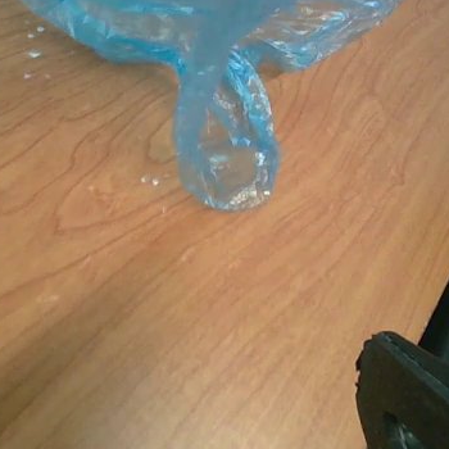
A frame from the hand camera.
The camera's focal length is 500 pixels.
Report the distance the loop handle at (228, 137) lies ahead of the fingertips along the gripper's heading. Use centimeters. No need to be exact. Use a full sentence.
The gripper's remaining advance to be level with the loop handle at (228, 137) is 14 cm.
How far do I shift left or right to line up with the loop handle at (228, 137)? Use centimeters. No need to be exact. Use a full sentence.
Laterally, the loop handle at (228, 137) lies away from the gripper tips by 3 cm to the right.
